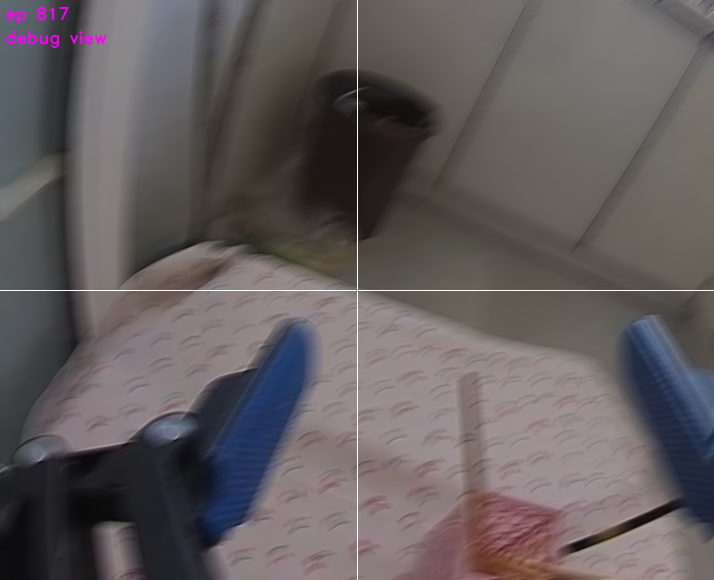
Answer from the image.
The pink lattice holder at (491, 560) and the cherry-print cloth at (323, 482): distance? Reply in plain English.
About 15 centimeters, straight-line.

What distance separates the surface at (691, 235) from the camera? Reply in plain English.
Looks like 111 centimeters.

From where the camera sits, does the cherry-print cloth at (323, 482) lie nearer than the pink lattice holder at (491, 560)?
No.

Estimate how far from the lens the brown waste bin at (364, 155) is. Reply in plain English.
Close to 94 centimeters.

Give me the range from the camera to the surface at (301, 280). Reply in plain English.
The depth is 59 centimeters.

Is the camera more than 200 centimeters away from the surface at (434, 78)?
No.

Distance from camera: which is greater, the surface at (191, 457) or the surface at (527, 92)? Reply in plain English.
The farther one is the surface at (527, 92).

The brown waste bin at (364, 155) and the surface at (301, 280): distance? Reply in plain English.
Somewhere around 43 centimeters.

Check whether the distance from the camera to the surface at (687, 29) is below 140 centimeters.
Yes.

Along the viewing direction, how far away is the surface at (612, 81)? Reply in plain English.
Depth: 95 centimeters.

